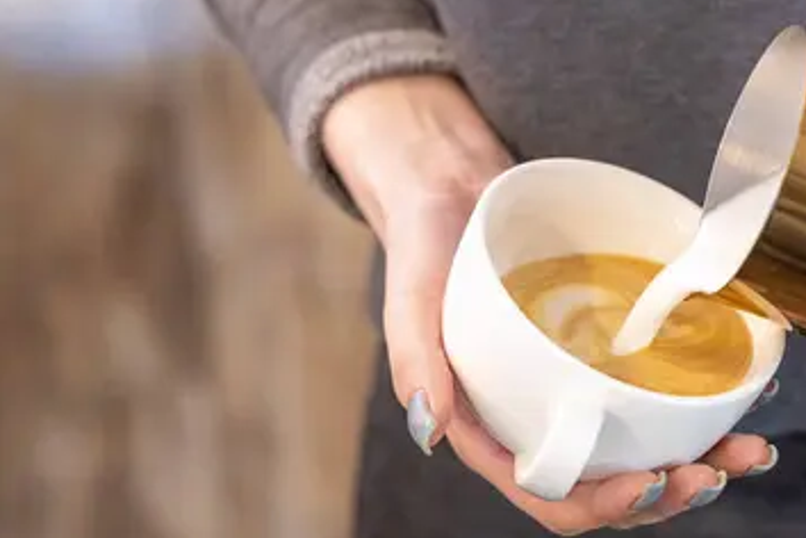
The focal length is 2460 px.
Question: Camera-to-white ceramic cup range?
Answer: 62.6 centimeters

Question: Depth-wise, the spot at (652, 441) or the spot at (367, 151): which comes first?
Answer: the spot at (652, 441)

Question: The spot at (538, 206) is how far from the camera?
Answer: 69.9 centimeters

